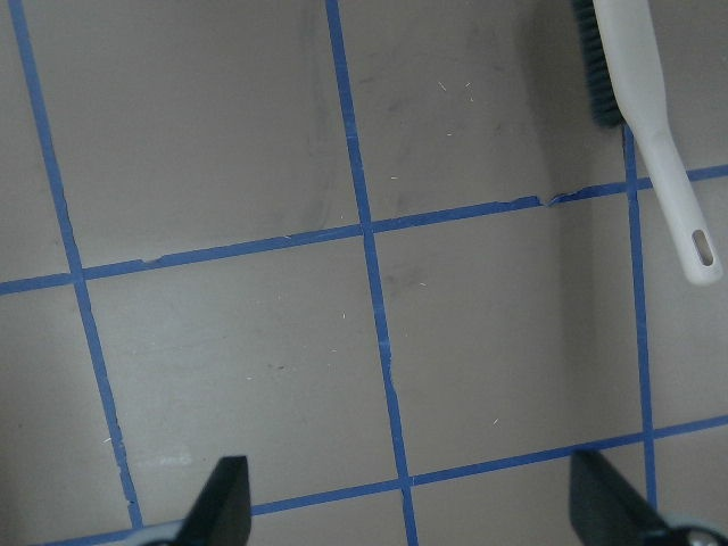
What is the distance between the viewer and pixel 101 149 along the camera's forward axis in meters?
0.422

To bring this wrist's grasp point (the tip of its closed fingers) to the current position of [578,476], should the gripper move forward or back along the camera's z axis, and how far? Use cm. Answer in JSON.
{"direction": "back", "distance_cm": 2.2}

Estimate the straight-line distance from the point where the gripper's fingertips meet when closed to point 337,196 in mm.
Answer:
312

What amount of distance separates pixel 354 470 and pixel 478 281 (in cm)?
20.7

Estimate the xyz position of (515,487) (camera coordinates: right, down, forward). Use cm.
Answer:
(14.3, 20.3, 50.3)

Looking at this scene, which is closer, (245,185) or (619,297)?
(245,185)

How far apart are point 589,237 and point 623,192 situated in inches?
1.90

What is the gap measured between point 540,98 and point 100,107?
359 millimetres

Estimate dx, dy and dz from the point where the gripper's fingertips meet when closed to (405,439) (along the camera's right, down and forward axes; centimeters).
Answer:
(2.5, 9.4, 32.5)

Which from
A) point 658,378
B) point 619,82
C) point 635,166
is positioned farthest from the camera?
point 658,378

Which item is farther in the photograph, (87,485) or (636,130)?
(87,485)

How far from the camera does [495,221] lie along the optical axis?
459 millimetres

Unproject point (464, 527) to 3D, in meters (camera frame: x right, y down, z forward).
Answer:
(0.095, 0.242, 0.506)

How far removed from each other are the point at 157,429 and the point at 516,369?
0.326 metres

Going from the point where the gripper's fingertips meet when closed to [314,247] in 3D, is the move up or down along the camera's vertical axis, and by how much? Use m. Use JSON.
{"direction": "up", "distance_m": 0.081}

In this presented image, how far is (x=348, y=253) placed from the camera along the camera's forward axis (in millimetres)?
453

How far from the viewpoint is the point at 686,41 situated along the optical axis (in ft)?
1.466

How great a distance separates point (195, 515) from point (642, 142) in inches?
16.24

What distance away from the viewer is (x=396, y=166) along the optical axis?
1.458 ft

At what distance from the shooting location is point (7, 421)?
0.452 meters

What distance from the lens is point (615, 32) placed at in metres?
0.390

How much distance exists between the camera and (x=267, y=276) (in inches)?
17.74

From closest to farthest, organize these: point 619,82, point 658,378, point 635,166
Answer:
point 619,82
point 635,166
point 658,378

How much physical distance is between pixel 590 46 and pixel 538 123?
75 millimetres

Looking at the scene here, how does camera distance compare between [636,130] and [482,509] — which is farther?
[482,509]

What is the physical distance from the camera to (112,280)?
44.0 cm

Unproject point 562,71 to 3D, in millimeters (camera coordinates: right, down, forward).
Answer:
(166, -171, 443)
